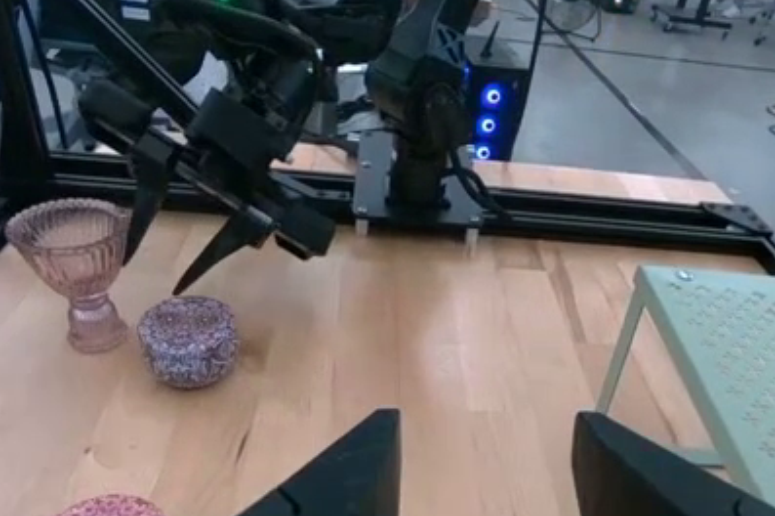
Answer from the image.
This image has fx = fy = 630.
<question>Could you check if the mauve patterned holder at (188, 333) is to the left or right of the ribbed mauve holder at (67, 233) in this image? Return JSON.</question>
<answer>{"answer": "right"}</answer>
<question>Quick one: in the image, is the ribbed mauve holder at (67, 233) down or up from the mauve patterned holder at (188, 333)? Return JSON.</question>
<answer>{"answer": "up"}</answer>
